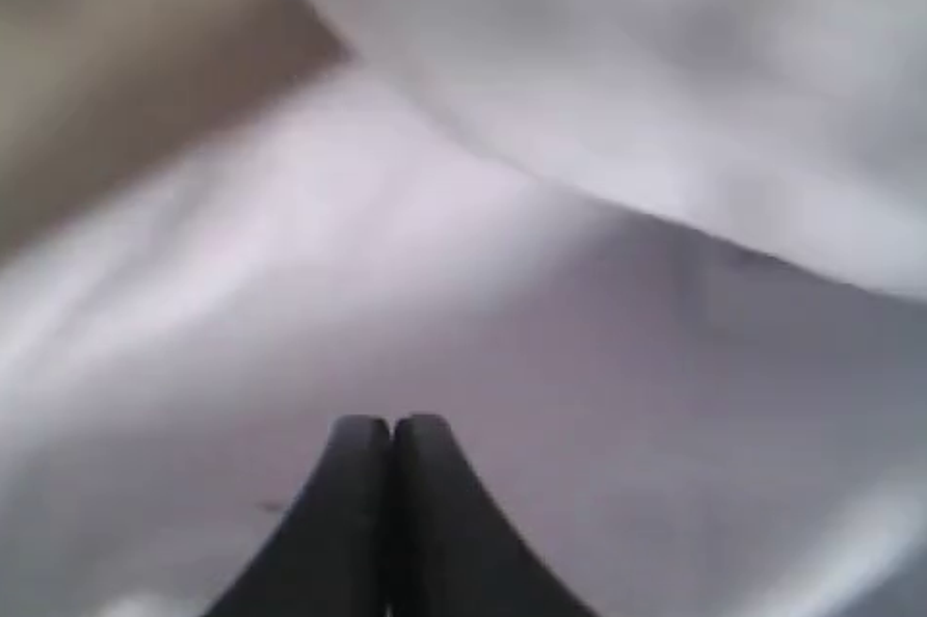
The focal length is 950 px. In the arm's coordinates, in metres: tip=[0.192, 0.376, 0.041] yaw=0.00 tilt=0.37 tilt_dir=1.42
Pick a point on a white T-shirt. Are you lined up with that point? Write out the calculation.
White T-shirt: at (582, 282)
Where the gripper would land: (362, 410)
Gap right in the picture ~ 0.039 m
Gap up in the picture ~ 0.023 m
Picture right, in the arm's axes = (cos(yaw), sin(yaw)) = (cos(0.00), sin(0.00)) = (1.000, 0.000)
Picture up, in the arm's axes = (-sin(yaw), cos(yaw)) = (0.000, 1.000)
Move = gap right * picture right + gap up * picture up = 0.039 * (1.000, 0.000) + 0.023 * (0.000, 1.000) = (0.039, 0.023) m
Goal = tip + move = (0.192, 0.376) + (0.039, 0.023) = (0.231, 0.399) m
Distance to move = sqrt(0.039**2 + 0.023**2) = 0.045 m
Lined up (within 0.02 m)? 0.045 >= 0.02, so no
